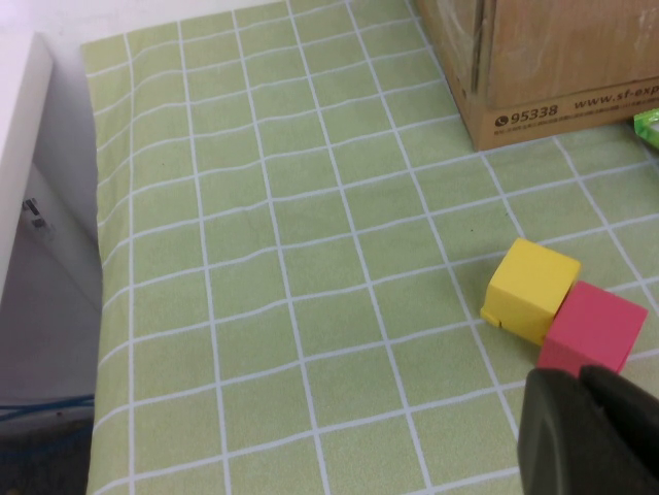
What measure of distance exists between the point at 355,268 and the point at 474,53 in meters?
0.144

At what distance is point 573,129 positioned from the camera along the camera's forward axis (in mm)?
420

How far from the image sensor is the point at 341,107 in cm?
47.1

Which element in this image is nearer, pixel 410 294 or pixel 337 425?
pixel 337 425

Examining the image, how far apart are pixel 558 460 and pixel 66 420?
1.228 m

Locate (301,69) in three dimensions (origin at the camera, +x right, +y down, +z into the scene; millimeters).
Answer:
(-20, -151, 503)

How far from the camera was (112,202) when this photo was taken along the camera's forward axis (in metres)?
0.459

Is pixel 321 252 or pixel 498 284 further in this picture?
pixel 321 252

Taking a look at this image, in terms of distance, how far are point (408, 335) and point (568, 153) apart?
0.174 meters

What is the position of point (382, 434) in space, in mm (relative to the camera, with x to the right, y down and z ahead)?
(29, 91, 319)

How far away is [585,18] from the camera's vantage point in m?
0.339

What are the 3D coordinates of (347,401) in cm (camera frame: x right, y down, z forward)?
(1.1, 7.7, 33.1)

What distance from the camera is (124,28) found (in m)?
0.557

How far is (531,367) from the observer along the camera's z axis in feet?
1.083

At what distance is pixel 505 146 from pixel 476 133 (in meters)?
0.023

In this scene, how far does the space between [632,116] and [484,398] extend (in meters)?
0.228

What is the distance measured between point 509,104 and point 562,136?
0.059 meters

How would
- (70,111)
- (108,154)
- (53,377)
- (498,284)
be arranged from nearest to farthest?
1. (498,284)
2. (108,154)
3. (70,111)
4. (53,377)

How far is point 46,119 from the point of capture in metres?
0.619

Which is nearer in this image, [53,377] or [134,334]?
[134,334]

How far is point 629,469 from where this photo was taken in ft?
0.253

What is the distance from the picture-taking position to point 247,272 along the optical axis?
1.276 ft

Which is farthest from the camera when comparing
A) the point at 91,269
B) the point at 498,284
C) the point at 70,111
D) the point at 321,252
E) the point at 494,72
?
the point at 91,269
